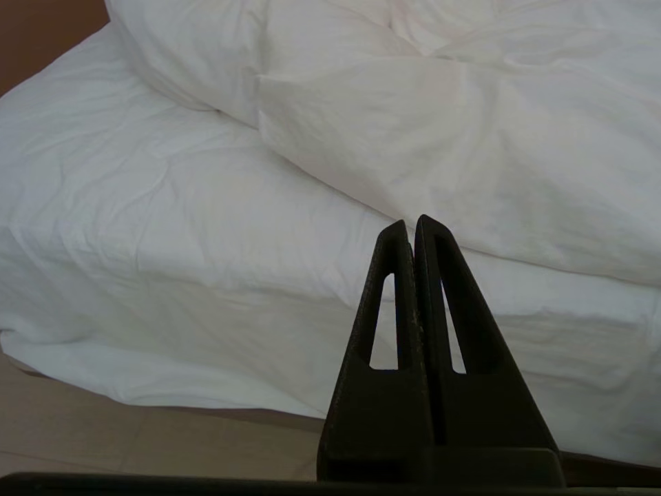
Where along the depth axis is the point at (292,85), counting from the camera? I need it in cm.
44.9
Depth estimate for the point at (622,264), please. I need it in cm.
37.4
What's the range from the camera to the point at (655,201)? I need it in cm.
36.0
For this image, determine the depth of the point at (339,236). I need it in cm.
46.5
